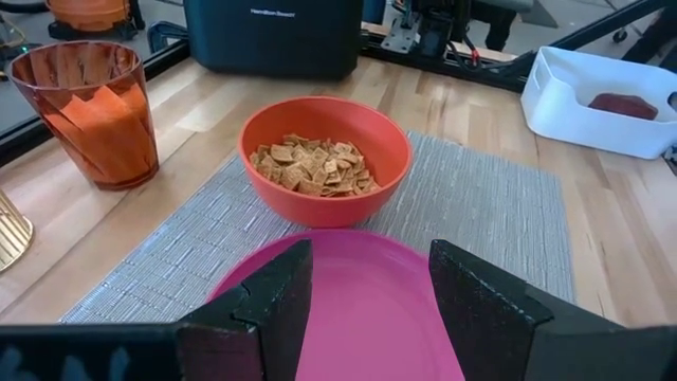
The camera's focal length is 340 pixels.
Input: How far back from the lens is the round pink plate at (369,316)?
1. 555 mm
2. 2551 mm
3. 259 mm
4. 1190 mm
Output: 3
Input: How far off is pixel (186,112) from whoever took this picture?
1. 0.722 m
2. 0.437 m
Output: 2
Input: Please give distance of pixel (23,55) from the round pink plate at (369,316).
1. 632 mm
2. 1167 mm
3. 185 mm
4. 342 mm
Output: 4
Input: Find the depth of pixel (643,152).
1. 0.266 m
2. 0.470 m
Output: 2
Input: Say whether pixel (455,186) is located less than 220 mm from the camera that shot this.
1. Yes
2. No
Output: 2
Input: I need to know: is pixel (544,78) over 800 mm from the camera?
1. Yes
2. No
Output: 2
